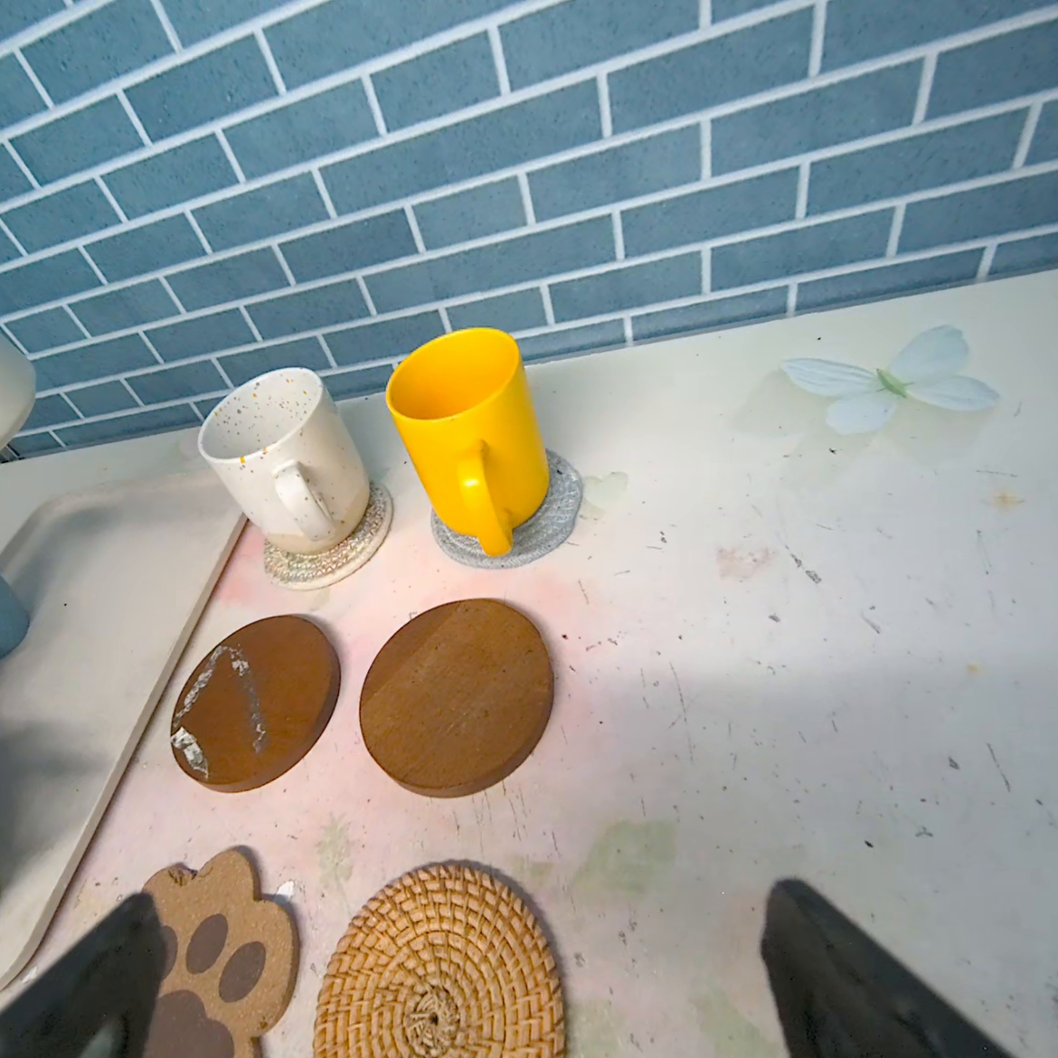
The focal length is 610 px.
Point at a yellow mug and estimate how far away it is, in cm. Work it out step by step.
Pixel: (505, 468)
Opposite edges: (442, 336), (499, 555)
Apparent size = sqrt((499 - 442)**2 + (555 - 336)**2) = 226 px
Real size ~ 13.5 cm
Depth = focal length * real size / apparent size = 610 * 13.5 / 226 = 36.4 cm
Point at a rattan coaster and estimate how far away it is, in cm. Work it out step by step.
Pixel: (439, 1004)
Opposite edges: (325, 974), (557, 974)
Apparent size = 557 - 325 = 232 px
Real size ~ 10.3 cm
Depth = focal length * real size / apparent size = 610 * 10.3 / 232 = 27.1 cm
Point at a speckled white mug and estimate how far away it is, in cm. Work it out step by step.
Pixel: (300, 514)
Opposite edges: (234, 497), (348, 431)
Apparent size = sqrt((348 - 234)**2 + (497 - 431)**2) = 132 px
Real size ~ 8.3 cm
Depth = focal length * real size / apparent size = 610 * 8.3 / 132 = 38.4 cm
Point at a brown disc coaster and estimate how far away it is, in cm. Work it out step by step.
Pixel: (457, 684)
Opposite edges: (388, 773), (530, 620)
Apparent size = sqrt((530 - 388)**2 + (773 - 620)**2) = 209 px
Real size ~ 10.9 cm
Depth = focal length * real size / apparent size = 610 * 10.9 / 209 = 31.8 cm
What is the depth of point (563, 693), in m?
0.327
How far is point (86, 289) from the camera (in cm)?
58.7
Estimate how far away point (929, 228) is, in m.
0.432
